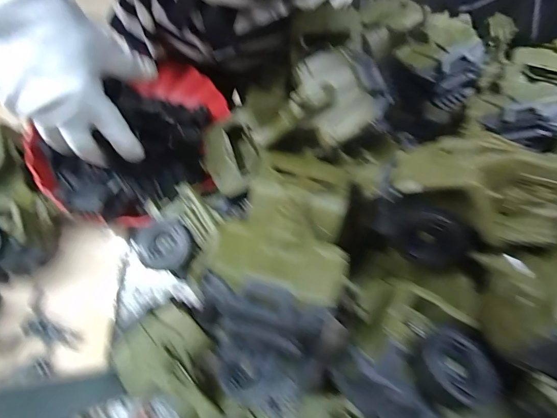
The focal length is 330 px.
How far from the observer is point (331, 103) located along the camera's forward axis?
0.28 m

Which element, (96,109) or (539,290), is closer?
(539,290)

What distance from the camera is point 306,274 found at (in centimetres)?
18.8

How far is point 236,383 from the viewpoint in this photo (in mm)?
224

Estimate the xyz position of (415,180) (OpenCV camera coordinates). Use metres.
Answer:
(0.088, -0.018, 0.218)

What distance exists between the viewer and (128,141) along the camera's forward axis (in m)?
0.30

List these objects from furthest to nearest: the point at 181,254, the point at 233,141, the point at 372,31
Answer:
the point at 372,31 > the point at 233,141 > the point at 181,254

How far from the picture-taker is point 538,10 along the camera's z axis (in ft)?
2.59

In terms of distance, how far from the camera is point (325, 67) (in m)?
0.29

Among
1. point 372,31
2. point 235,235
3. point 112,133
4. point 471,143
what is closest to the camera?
point 235,235

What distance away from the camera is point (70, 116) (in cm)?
25.6

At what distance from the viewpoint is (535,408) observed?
20.6cm

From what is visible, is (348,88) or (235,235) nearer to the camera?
(235,235)

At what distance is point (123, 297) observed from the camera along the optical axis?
372 mm

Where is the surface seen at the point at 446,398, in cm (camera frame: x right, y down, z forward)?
(9.3, 10.6, 18.9)

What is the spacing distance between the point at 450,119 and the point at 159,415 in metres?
0.48

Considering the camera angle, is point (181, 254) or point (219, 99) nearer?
point (181, 254)

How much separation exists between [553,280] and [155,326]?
0.30 metres

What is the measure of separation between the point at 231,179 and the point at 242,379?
186 mm

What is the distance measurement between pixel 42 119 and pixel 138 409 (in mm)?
294

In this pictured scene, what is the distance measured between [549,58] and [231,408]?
1.920 feet

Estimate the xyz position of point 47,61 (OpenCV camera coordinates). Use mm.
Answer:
(-169, -108, 227)

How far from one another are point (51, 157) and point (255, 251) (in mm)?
334
